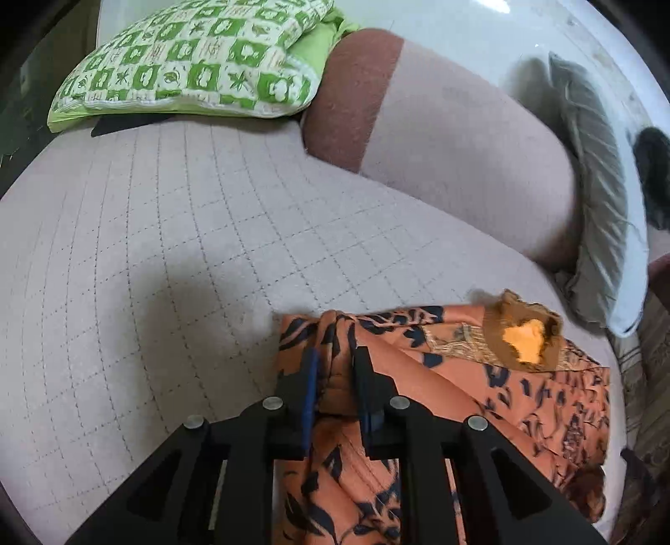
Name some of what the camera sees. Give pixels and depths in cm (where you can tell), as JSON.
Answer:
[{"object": "quilted grey bed cover", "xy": [167, 251], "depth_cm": 18.7}, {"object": "grey leaf-print cushion", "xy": [599, 188]}, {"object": "green-and-white checked pillow", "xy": [197, 63]}, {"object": "brown-and-pink bolster", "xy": [439, 146], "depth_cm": 29.0}]

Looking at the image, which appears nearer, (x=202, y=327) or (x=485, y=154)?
(x=202, y=327)

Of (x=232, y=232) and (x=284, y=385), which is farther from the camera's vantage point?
(x=232, y=232)

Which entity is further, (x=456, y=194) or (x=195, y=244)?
(x=456, y=194)

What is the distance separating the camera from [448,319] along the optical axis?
0.693 ft

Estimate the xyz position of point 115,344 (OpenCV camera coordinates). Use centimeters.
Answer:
(-16.0, 4.3, 13.6)

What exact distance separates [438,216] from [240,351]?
0.31 m

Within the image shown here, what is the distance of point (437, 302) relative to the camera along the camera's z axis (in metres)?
0.25

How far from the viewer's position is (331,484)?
0.10 m

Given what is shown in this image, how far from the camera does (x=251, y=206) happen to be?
243 mm

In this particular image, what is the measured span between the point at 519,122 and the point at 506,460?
0.45 m

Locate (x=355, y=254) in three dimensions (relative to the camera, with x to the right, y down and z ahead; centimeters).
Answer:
(2.2, -3.1, 25.1)

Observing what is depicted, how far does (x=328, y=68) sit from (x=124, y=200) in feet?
0.98

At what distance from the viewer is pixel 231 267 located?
20.2 centimetres

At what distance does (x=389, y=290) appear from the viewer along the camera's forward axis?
0.791ft

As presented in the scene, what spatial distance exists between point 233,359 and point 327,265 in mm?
118

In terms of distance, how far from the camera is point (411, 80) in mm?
254

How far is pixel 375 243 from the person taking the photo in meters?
0.27
